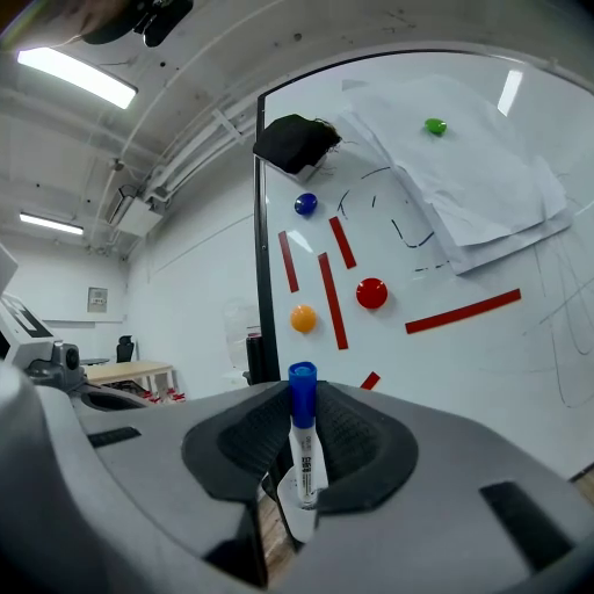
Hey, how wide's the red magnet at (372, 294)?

Roughly 29 mm

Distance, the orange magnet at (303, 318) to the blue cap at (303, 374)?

Roughly 87 mm

